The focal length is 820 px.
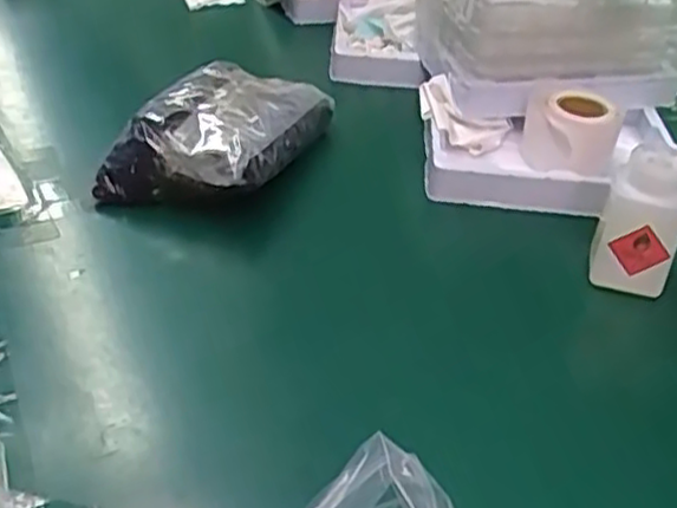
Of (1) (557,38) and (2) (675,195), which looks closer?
(2) (675,195)

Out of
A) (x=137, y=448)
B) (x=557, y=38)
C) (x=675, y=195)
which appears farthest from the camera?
(x=557, y=38)

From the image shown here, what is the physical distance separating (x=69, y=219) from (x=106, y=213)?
0.098ft

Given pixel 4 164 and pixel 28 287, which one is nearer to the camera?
pixel 28 287

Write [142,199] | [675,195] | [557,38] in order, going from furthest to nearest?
[557,38], [142,199], [675,195]

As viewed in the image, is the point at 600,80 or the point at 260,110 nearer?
the point at 260,110

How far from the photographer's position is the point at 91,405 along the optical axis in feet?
1.565

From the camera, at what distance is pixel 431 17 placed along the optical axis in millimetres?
800

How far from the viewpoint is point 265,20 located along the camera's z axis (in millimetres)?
1019

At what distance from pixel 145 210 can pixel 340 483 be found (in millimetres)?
387

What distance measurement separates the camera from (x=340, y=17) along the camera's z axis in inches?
36.27

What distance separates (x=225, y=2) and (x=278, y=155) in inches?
17.30

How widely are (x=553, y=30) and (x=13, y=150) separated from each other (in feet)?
1.610

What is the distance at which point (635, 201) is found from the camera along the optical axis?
0.555m

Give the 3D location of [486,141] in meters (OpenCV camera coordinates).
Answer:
(0.133, -0.101, 0.730)

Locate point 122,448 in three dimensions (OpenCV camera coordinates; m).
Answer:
(-0.120, 0.108, 0.457)

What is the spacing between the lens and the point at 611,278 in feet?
1.947

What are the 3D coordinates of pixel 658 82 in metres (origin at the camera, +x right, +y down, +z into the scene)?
(0.305, -0.164, 0.772)

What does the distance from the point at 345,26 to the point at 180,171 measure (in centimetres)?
36.3

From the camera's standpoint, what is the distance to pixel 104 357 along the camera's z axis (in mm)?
515

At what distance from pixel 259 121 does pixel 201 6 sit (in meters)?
0.415

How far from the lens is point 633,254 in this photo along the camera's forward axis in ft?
1.882

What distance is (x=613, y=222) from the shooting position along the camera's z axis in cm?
57.3
